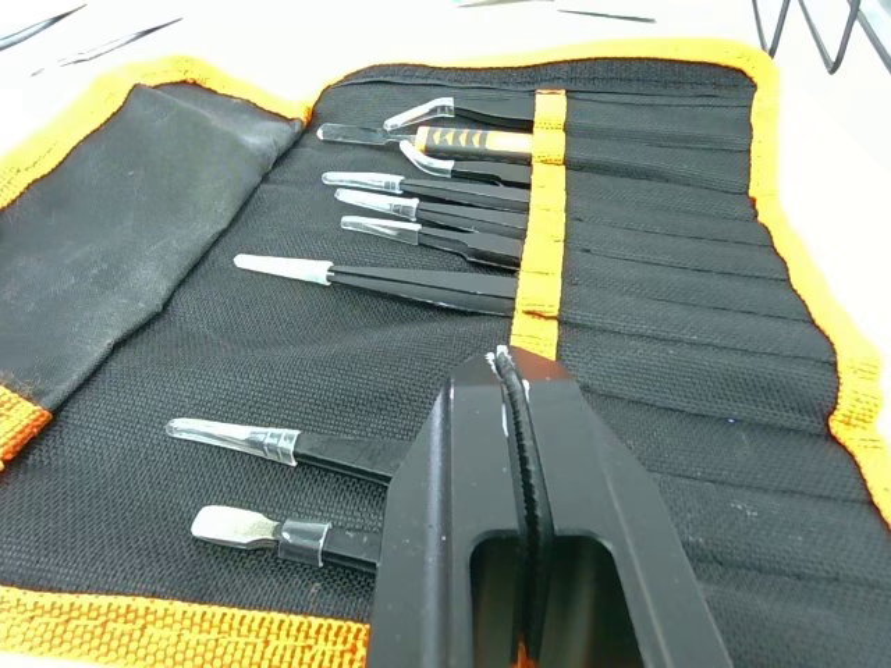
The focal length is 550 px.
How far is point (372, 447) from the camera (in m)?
0.107
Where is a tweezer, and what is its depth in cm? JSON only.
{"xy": [478, 292], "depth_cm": 13.6}
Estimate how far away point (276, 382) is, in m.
0.118
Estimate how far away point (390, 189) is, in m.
0.169
